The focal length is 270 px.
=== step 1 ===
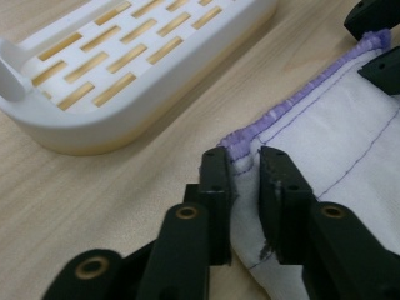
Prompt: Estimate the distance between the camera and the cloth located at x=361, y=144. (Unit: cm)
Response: 10.3 centimetres

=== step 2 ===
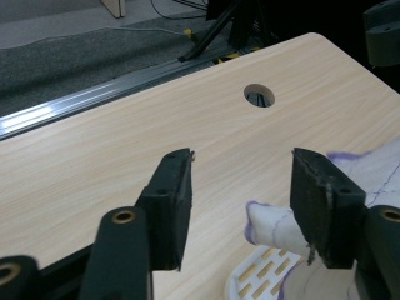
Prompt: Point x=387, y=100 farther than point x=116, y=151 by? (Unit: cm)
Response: 13.3 centimetres

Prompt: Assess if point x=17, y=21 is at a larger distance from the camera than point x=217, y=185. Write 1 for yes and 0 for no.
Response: 1

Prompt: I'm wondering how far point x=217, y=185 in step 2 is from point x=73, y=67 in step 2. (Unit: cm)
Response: 120.1 centimetres

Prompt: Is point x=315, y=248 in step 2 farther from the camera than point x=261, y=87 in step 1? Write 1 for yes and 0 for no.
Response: 0

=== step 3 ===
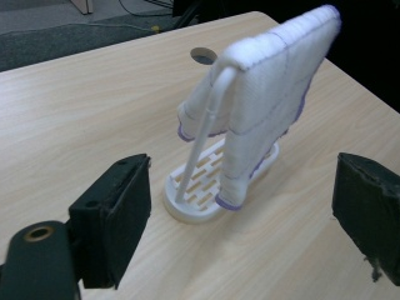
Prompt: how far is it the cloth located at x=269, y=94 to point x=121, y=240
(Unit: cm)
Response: 13.3 centimetres

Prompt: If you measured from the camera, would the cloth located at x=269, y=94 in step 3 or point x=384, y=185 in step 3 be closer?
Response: Point x=384, y=185 in step 3

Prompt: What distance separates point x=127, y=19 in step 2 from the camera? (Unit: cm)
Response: 152.6 centimetres

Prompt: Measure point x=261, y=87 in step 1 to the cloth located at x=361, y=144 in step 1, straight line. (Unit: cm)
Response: 5.7 centimetres

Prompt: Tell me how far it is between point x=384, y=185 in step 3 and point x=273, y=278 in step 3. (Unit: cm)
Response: 23.8 centimetres

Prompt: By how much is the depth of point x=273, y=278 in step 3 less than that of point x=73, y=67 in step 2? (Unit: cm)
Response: 99.5 centimetres

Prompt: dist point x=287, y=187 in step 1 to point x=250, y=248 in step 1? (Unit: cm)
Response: 2.6 centimetres

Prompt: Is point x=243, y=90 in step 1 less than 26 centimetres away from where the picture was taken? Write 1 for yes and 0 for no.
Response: 1

